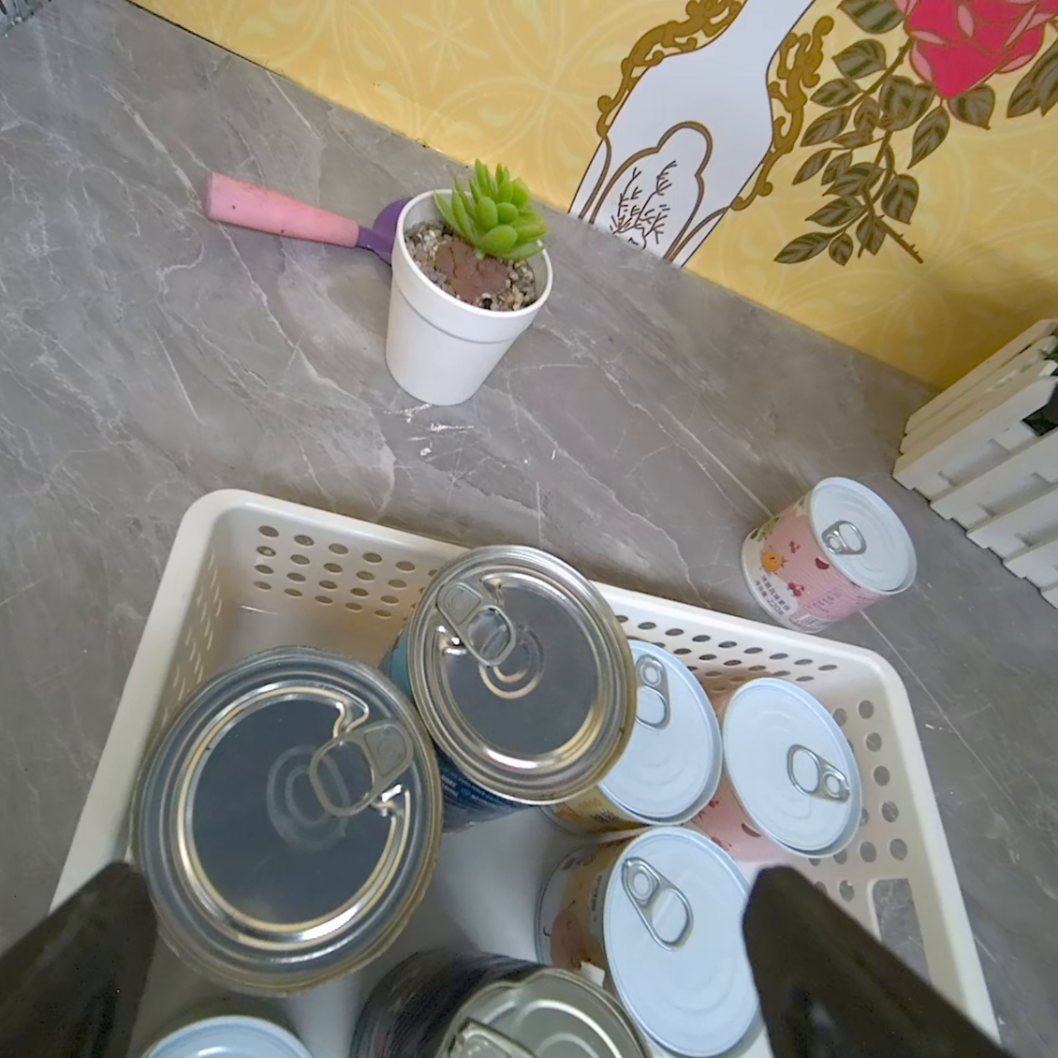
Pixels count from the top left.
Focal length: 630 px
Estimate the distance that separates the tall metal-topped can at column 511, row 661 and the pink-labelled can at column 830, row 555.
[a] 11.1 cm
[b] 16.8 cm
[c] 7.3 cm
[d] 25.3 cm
d
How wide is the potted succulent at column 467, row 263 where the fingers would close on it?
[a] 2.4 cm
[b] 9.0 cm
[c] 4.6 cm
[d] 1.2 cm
b
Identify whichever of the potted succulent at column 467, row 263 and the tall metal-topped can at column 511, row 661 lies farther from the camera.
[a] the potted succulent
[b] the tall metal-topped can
a
